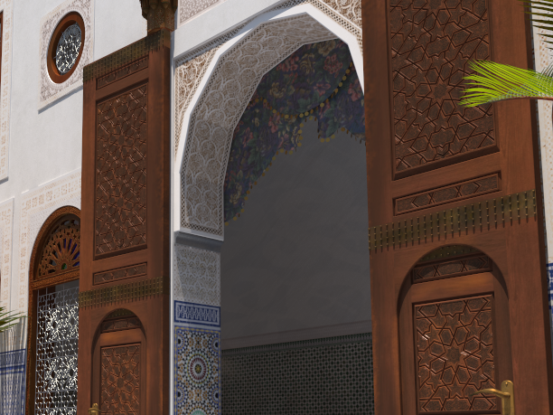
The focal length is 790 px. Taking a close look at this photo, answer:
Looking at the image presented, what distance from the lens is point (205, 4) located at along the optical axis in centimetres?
359

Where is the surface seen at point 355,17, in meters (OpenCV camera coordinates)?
(0.28, -0.67, 2.96)

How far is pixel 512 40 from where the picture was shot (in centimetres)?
243

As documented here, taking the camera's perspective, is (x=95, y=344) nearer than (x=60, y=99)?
Yes

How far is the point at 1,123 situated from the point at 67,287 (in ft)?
12.3

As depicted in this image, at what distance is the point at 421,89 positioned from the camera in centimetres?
262

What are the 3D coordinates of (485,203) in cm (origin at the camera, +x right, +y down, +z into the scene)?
(61, -1, 237)

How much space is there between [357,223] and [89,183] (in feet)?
8.02

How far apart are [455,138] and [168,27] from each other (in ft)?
5.55

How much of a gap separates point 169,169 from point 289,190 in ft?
9.23

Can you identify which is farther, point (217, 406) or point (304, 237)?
point (304, 237)

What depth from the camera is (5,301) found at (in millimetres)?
4401

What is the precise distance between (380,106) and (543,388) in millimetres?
1075

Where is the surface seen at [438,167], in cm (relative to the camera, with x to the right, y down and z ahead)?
(50, -12, 252)

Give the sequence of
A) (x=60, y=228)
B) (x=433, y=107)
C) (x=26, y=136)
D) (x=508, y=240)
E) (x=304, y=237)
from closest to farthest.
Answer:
(x=508, y=240), (x=433, y=107), (x=60, y=228), (x=26, y=136), (x=304, y=237)

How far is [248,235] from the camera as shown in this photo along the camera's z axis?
6.50m

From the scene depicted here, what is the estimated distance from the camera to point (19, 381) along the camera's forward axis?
4.15 m

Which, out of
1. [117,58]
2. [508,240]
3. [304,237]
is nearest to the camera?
[508,240]

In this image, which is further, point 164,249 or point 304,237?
point 304,237

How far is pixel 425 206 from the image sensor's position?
2.51 metres

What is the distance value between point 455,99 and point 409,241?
0.45 m

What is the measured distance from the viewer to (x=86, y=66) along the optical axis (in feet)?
13.1

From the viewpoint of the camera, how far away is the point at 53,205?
4.21 meters
